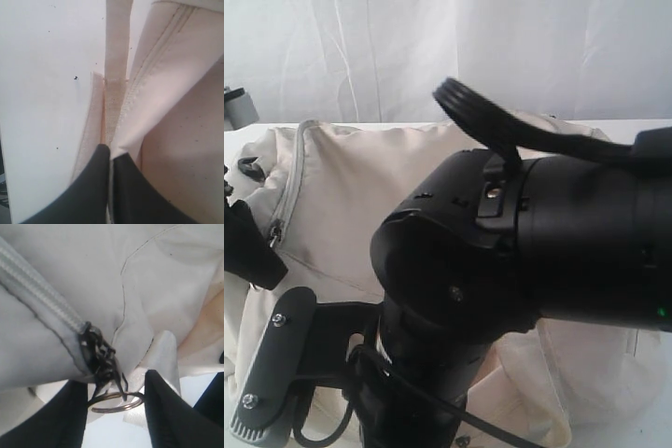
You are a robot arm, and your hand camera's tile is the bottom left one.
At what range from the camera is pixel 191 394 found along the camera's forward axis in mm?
356

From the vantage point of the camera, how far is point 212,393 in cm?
37.1

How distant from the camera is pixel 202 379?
364 millimetres

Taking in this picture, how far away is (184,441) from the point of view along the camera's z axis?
6.2 cm

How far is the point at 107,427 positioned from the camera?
0.230 feet

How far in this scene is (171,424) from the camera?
2.81 inches
